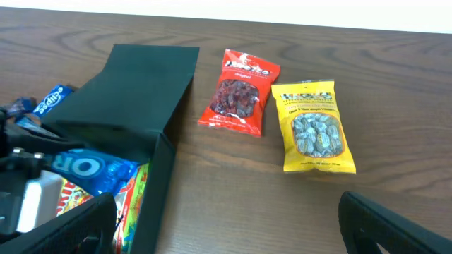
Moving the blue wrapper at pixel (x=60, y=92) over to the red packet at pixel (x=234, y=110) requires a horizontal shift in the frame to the right.
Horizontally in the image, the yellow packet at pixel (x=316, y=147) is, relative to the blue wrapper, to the right.
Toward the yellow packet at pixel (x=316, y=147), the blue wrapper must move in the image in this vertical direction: down.
